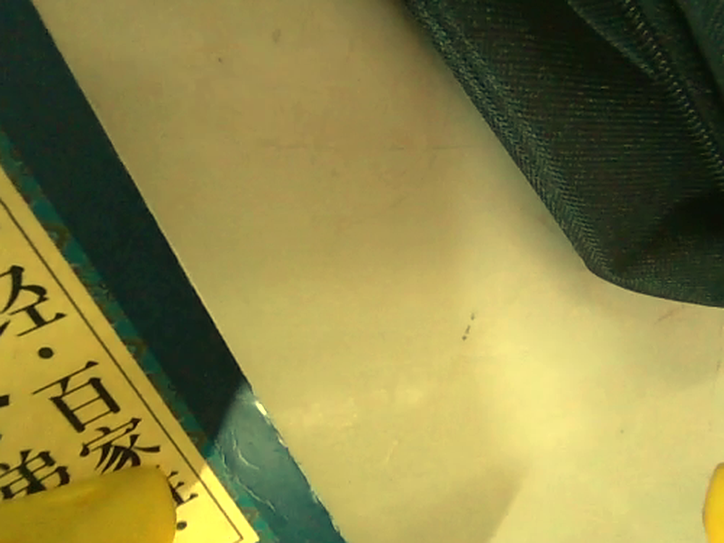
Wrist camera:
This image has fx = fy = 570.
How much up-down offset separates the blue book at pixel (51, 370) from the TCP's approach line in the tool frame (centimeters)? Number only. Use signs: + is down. -1.8
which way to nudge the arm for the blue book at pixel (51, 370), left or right left
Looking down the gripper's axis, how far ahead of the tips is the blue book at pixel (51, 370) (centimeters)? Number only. 0.8
